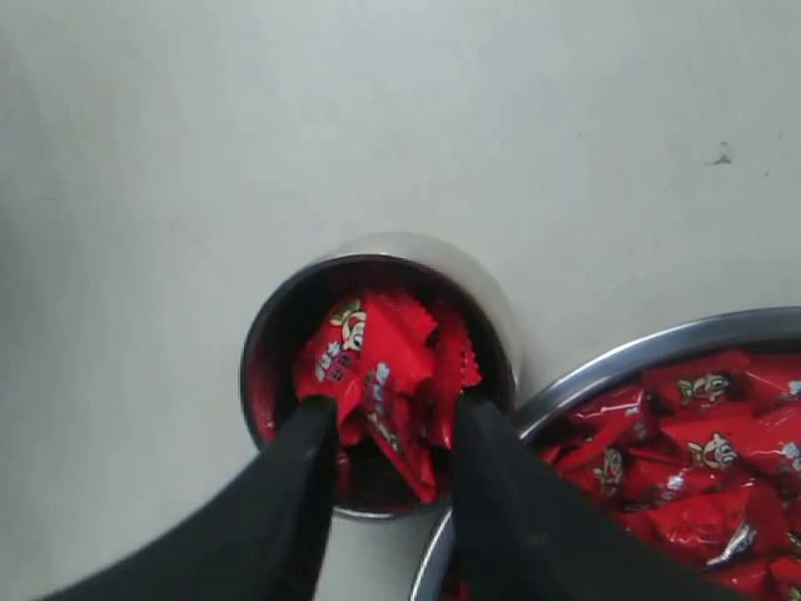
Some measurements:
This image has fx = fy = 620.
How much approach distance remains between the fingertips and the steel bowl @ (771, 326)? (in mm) 57mm
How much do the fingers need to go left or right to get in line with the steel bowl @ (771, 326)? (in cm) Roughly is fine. Right 11cm
